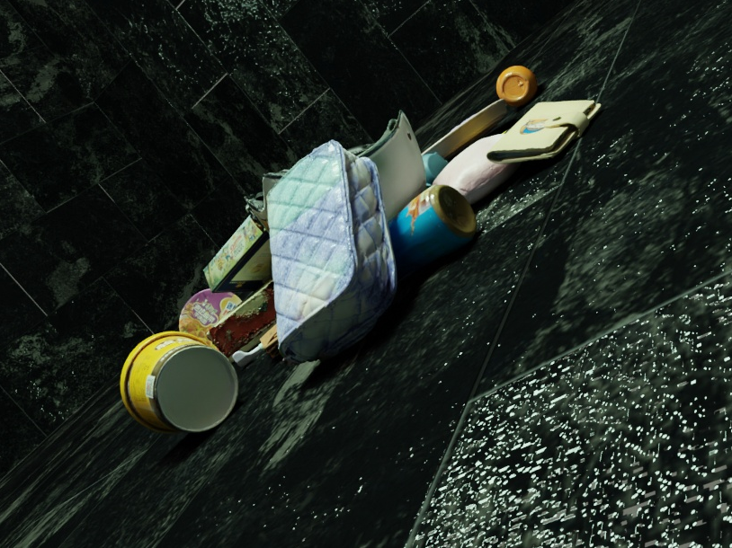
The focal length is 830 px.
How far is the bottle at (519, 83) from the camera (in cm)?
141.8
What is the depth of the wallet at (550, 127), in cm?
87.0
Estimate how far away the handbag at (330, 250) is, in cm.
79.3
